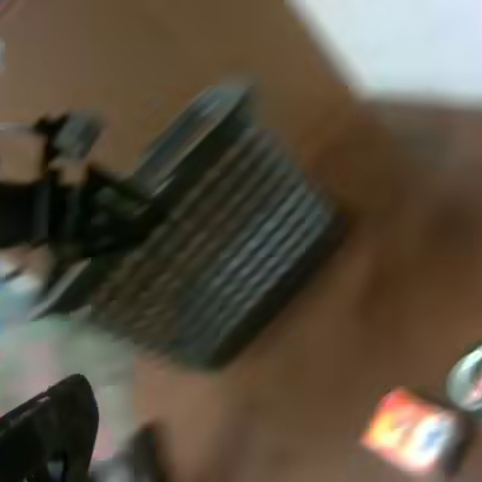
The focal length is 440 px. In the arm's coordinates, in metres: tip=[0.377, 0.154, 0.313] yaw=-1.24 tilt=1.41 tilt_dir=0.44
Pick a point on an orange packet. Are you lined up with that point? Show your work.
Orange packet: at (413, 431)
Going straight down, the gripper lands: below the image
Error right in the image ≈ -0.077 m
Error up in the image ≈ 0.155 m
Image right, in the arm's axes = (cos(yaw), sin(yaw)) = (cos(-1.24), sin(-1.24)) = (0.325, -0.946)
Image up, in the arm's axes = (-sin(yaw), cos(yaw)) = (0.946, 0.325)
Move = error right × image right + error up × image up = -0.077 × (0.325, -0.946) + 0.155 × (0.946, 0.325) = (0.122, 0.123) m
Goal = tip + move = (0.377, 0.154) + (0.122, 0.123) = (0.499, 0.277) m
Distance to move = √(0.122² + 0.123²) = 0.173 m
Lined up (within 0.02 m)? 0.173 ≥ 0.02, so no
